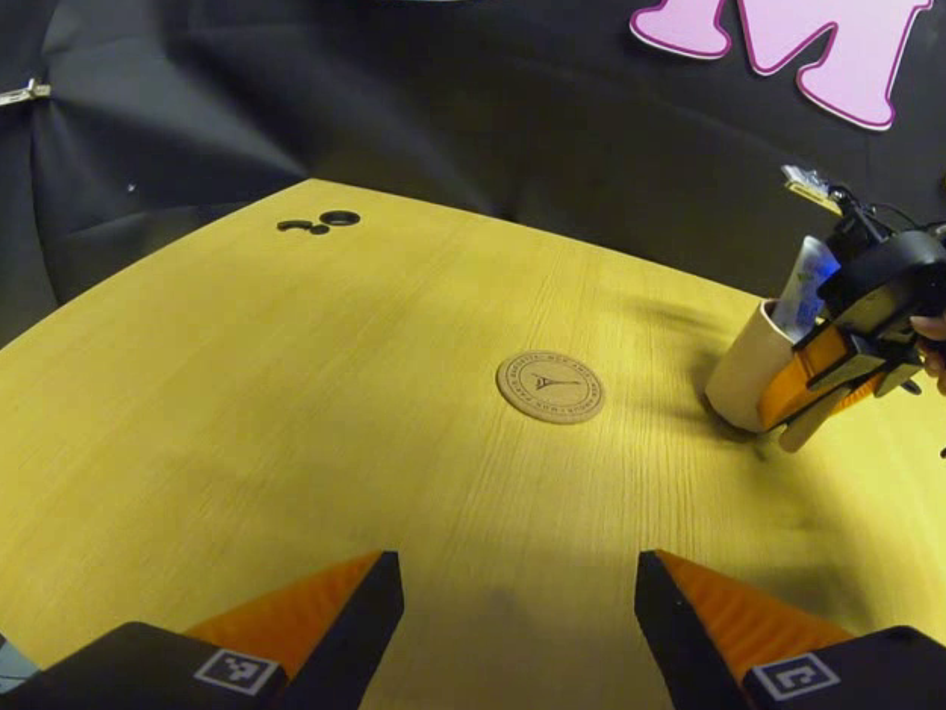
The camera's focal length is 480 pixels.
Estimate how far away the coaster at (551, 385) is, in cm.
38.6
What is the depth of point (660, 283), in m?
0.611
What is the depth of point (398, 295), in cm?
44.4
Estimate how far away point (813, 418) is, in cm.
32.1
